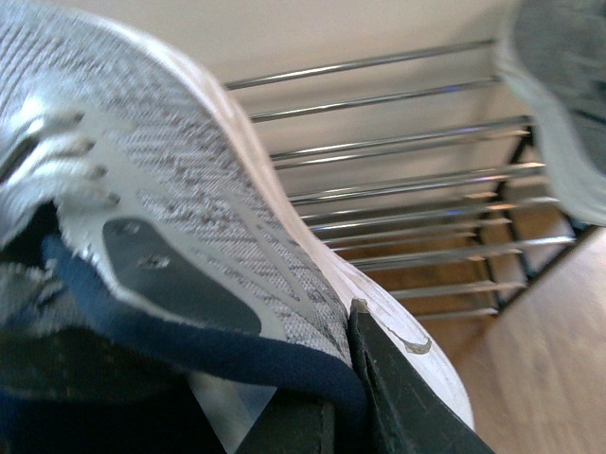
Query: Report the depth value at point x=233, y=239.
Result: 9.2cm
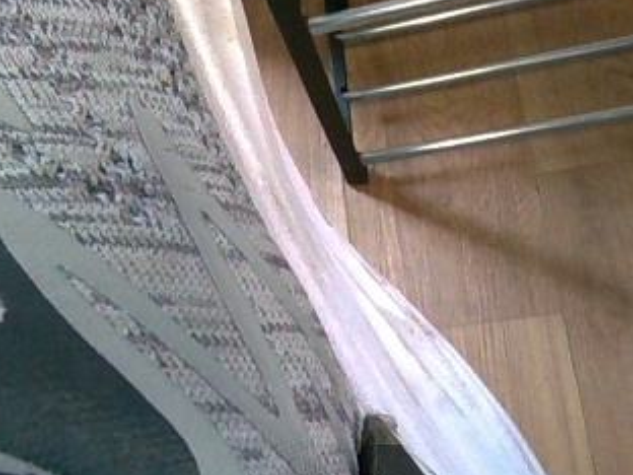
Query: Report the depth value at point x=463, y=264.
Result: 66.6cm
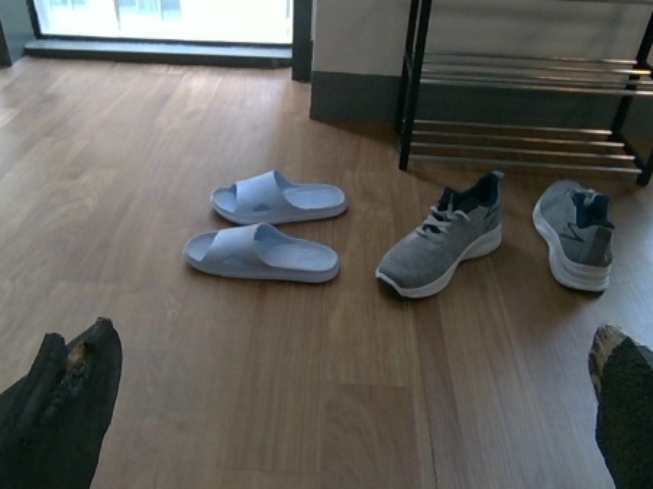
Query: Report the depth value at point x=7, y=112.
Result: 136.4cm
